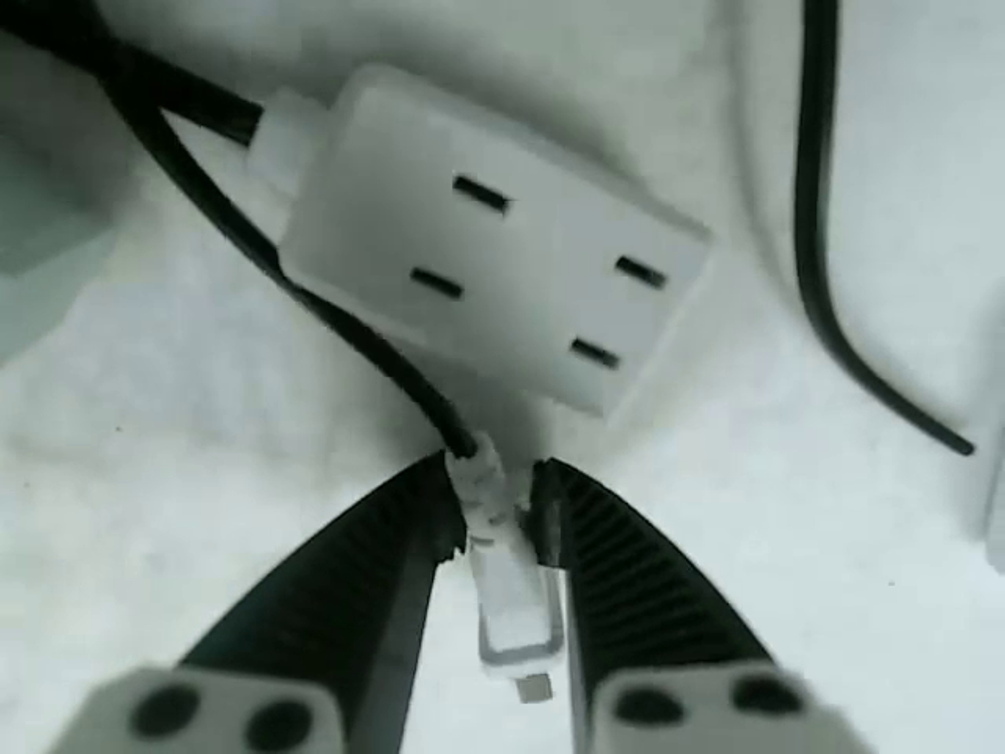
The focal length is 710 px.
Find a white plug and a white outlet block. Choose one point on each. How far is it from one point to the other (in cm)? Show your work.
White plug: pixel (511, 589), depth ≈ 12.5 cm
White outlet block: pixel (495, 267), depth ≈ 9.7 cm
Gap across the image ≈ 5.3 cm
Depth gap = 12.5 − 9.7 = 2.8 cm
Straight-line distance = √(gap across the image² + depth gap²) = √(5.3² + 2.8²) = 6.0 cm
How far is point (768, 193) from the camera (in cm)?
11.9
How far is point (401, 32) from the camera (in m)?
0.096
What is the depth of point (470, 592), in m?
0.144
